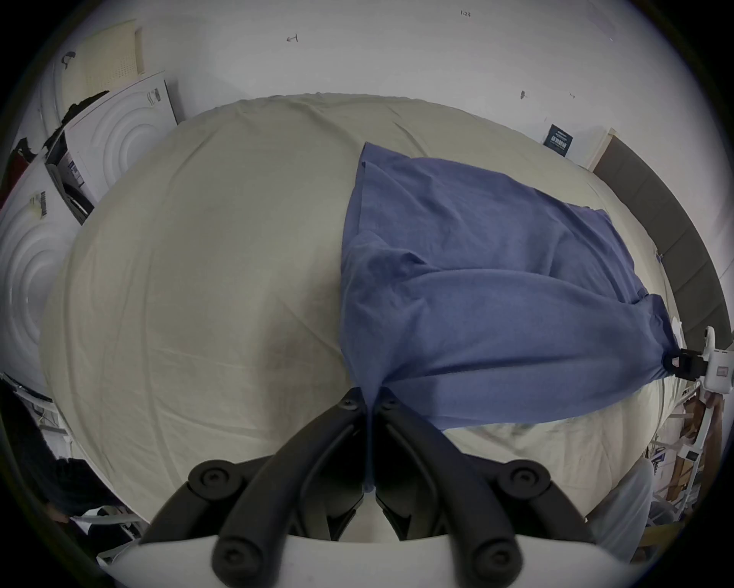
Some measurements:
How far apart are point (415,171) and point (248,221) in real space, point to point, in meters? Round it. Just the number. 0.20
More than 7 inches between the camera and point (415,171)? Yes.
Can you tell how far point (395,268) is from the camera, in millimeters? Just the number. 163
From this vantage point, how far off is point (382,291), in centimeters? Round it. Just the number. 15
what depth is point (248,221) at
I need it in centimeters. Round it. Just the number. 20
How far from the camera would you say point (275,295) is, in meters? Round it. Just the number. 0.16
